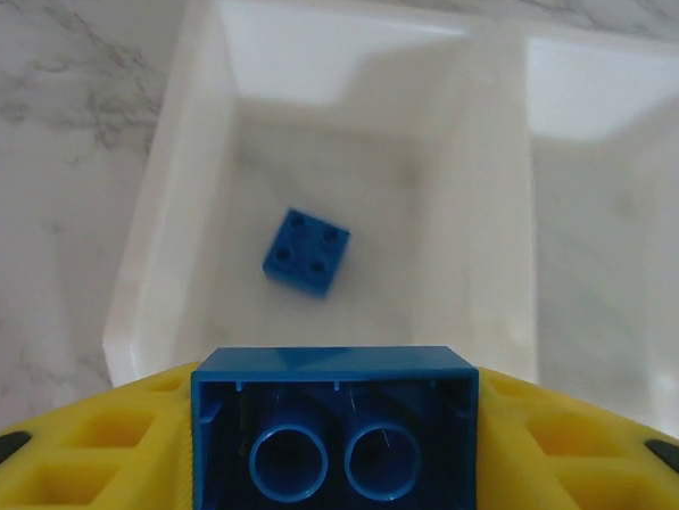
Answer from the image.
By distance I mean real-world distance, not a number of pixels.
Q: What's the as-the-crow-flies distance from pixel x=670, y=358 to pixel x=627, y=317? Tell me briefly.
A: It's about 2.6 centimeters.
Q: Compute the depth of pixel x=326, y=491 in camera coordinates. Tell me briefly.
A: Pixel x=326, y=491 sits about 7.8 centimeters away.
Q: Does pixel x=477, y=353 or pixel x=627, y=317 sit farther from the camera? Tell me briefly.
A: Probably pixel x=627, y=317.
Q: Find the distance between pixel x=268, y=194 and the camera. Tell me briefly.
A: It's about 22.9 centimeters away.
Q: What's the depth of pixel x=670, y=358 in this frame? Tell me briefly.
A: About 21.8 centimeters from the camera.
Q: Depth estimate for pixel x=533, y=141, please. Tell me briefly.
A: Somewhere near 24.0 centimeters.
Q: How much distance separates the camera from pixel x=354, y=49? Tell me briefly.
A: 18.6 centimeters or so.
